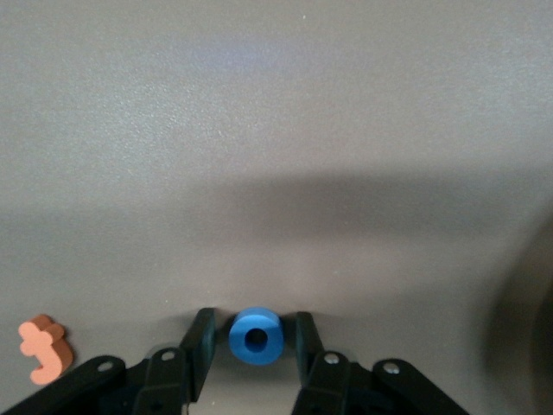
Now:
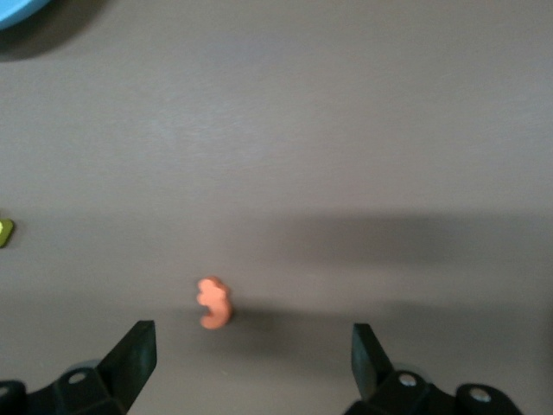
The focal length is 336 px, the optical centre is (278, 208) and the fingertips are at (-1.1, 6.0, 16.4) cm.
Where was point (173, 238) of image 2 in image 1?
out of view
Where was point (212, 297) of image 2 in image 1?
[39, 344]
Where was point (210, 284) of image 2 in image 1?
[32, 327]
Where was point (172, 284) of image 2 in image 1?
out of view
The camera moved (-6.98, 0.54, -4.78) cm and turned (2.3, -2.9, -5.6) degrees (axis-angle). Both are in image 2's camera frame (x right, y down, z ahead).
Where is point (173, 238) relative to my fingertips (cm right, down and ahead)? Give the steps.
Match in image 1: out of view, so can't triangulate
Depth ≈ 21.0 cm
Right of the camera = (x − centre x) × depth ÷ focal length = (173 − 278) × 21.0 ÷ 336 = -6.6 cm
Down from the camera = (y − centre y) × depth ÷ focal length = (238 − 208) × 21.0 ÷ 336 = 1.9 cm
Offset = (right, down, depth) − fingertips = (-6.6, 1.9, 21.0) − (-1.1, 6.0, 16.4) = (-5.5, -4.1, 4.6) cm
Between the fingers? no
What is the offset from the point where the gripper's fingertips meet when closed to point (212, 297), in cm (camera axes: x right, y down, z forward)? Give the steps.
Match in image 1: (39, 344)
Lens distortion: small
Corrected for the turn = (39, 344) rotated by (-2.3, 2.9, 5.6) degrees = (48, 332)
Disparity in x = 48 − 212 = -164 px
Pixels from centre = 48 − 278 = -230 px
Depth = (focal length × move right − pixels from centre × move ahead) ÷ disparity = (336 × (-6.98) − (-230) × (-4.78)) ÷ (-164) = (-2345.28 − 1099.4) ÷ (-164) = -3444.68 ÷ (-164) = 21.0 cm
Right of the camera = (x − centre x) × depth ÷ focal length = (212 − 278) × 21.0 ÷ 336 = -4.1 cm
Down from the camera = (y − centre y) × depth ÷ focal length = (297 − 208) × 21.0 ÷ 336 = 5.6 cm
Offset = (right, down, depth) − fingertips = (-4.1, 5.6, 21.0) − (-1.1, 6.0, 16.4) = (-3.0, -0.4, 4.6) cm
Between the fingers? no
